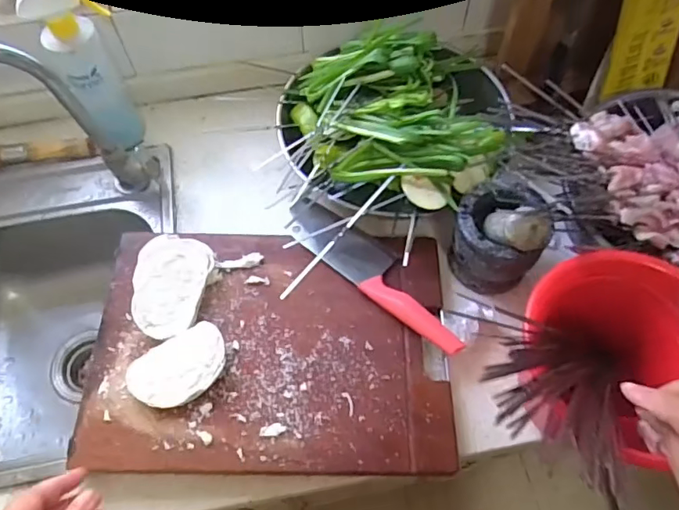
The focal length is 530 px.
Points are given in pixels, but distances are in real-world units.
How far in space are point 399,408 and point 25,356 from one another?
0.59 m

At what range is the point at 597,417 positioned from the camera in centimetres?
59.6

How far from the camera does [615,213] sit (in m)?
0.58

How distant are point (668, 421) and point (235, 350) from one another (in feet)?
1.37

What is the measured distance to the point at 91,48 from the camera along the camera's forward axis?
650 millimetres

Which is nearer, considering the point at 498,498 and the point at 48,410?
the point at 48,410

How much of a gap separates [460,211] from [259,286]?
0.25m

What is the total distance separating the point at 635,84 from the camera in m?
0.73

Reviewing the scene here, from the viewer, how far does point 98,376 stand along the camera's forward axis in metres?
0.57

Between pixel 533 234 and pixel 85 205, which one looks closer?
pixel 533 234

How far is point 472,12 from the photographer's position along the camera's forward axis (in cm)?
82.0

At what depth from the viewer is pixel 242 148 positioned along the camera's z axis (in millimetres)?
776

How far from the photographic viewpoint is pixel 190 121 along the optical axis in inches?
31.82

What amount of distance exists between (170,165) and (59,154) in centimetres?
16.4

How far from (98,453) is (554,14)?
0.78m

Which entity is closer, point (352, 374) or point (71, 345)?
point (352, 374)

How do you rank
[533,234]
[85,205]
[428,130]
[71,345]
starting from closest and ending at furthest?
1. [533,234]
2. [428,130]
3. [85,205]
4. [71,345]

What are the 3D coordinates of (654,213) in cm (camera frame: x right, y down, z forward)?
(34.8, -4.6, 58.4)

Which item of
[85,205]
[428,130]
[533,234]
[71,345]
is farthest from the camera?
[71,345]

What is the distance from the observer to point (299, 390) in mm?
574

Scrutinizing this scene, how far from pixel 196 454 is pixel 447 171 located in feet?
1.33

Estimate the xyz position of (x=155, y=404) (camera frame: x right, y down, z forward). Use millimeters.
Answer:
(-191, 155, 549)

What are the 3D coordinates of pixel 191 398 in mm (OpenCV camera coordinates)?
(-156, 151, 556)
